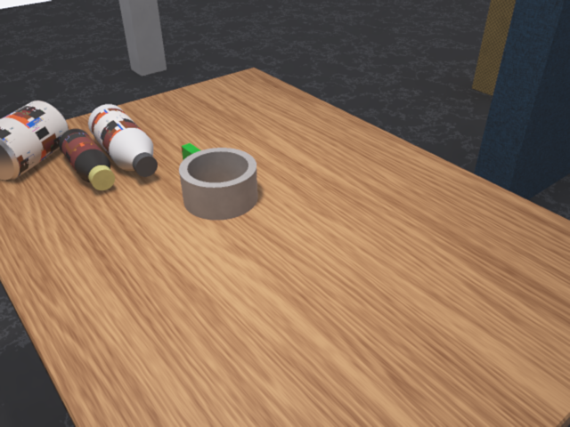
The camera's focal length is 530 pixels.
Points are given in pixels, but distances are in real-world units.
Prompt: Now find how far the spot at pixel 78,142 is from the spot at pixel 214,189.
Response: Approximately 23 cm.

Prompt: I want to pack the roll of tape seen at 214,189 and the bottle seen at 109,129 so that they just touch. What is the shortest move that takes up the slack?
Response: Approximately 5 cm.

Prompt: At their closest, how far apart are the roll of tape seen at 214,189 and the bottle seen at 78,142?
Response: Approximately 9 cm.

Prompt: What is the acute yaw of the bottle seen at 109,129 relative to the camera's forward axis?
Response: Approximately 34 degrees.

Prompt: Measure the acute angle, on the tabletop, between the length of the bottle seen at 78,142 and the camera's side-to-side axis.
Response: Approximately 55 degrees.

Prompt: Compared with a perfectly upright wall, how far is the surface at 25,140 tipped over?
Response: Approximately 27 degrees.

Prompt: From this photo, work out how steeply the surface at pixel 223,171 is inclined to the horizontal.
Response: Approximately 90 degrees.

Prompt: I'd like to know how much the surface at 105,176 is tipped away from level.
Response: Approximately 90 degrees.

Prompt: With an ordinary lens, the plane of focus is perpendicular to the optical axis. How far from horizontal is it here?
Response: Approximately 54 degrees.

